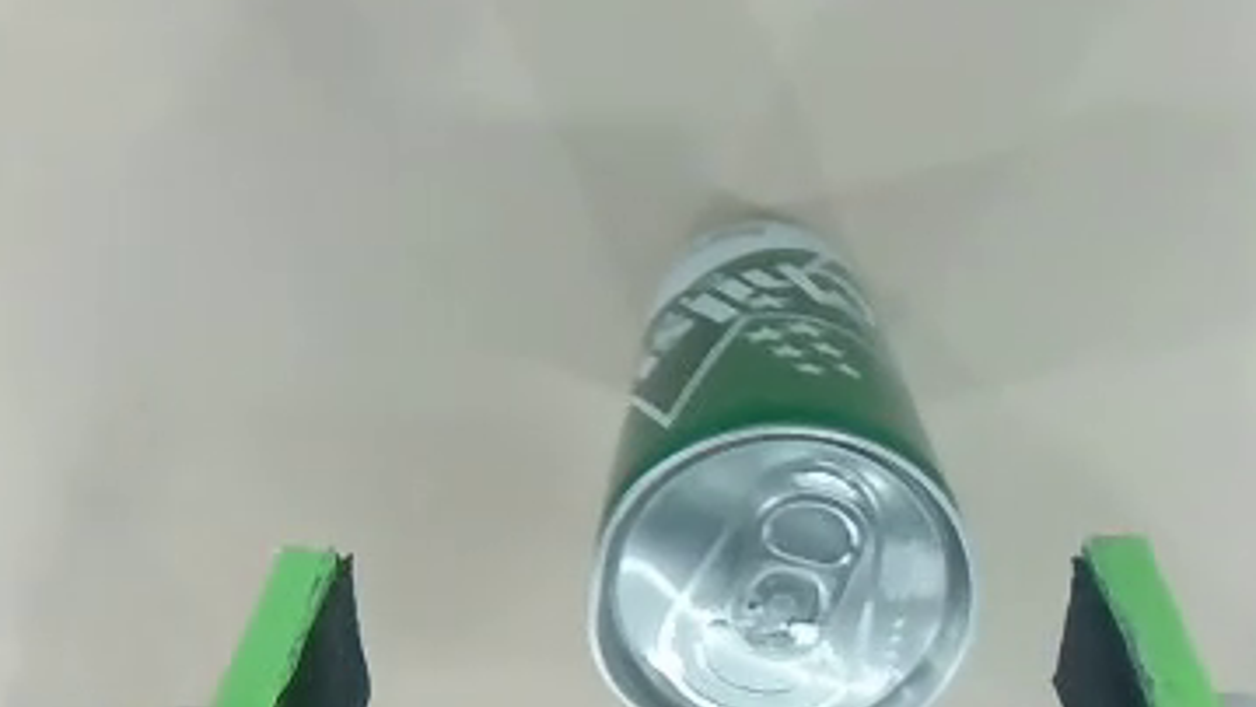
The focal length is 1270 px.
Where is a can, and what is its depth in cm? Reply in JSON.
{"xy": [781, 572], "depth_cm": 16.0}
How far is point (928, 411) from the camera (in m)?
0.289
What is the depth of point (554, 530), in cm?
30.6
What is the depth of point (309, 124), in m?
0.294
